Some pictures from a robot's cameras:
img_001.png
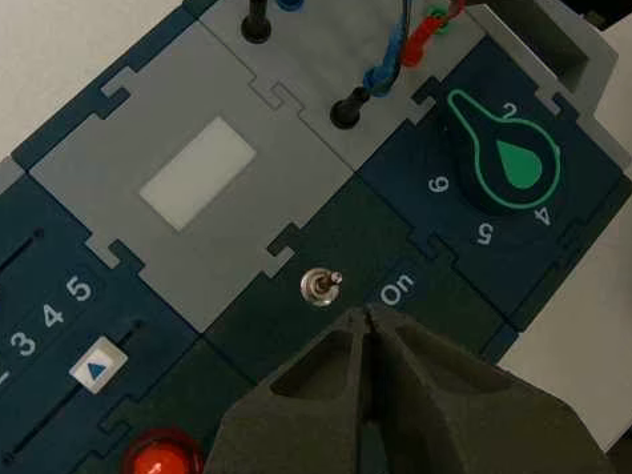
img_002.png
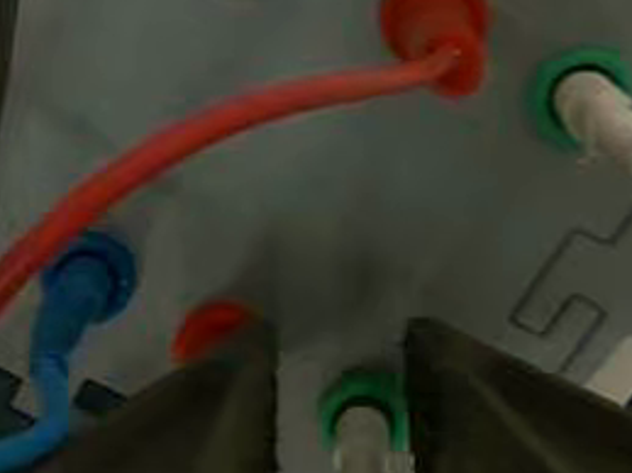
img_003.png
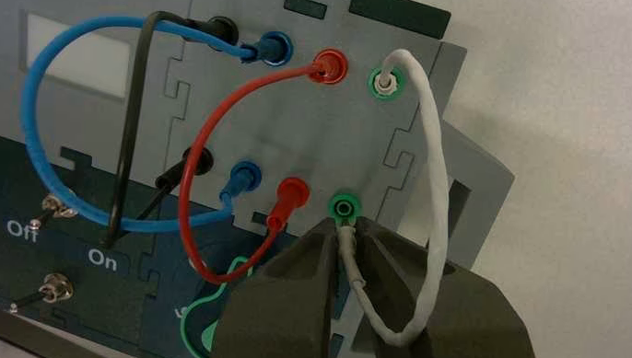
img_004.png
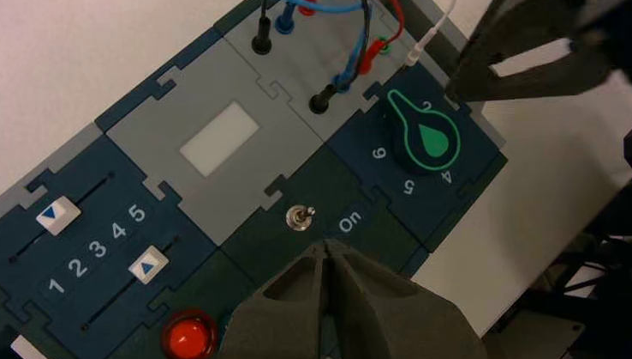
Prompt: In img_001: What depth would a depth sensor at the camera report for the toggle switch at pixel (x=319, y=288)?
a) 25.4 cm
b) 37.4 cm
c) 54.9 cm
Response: a) 25.4 cm

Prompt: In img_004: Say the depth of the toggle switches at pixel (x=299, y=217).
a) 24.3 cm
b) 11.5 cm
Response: a) 24.3 cm

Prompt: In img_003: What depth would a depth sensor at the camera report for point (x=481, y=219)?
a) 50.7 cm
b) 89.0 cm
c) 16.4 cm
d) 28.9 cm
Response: c) 16.4 cm

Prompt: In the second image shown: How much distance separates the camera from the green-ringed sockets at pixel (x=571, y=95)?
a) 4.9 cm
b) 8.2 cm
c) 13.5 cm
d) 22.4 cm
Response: c) 13.5 cm

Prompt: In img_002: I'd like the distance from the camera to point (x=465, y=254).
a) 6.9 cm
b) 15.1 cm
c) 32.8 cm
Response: b) 15.1 cm

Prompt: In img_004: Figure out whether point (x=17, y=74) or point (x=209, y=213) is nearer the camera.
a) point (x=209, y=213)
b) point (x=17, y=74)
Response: a) point (x=209, y=213)

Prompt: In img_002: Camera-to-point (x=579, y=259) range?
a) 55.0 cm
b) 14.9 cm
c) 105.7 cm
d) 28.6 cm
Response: b) 14.9 cm

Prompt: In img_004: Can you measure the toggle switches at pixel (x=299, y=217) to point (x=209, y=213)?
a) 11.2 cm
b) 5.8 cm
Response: b) 5.8 cm

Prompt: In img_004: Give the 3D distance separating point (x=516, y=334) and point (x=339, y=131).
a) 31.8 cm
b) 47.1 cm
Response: b) 47.1 cm

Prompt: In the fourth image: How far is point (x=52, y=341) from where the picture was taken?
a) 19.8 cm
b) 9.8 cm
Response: a) 19.8 cm

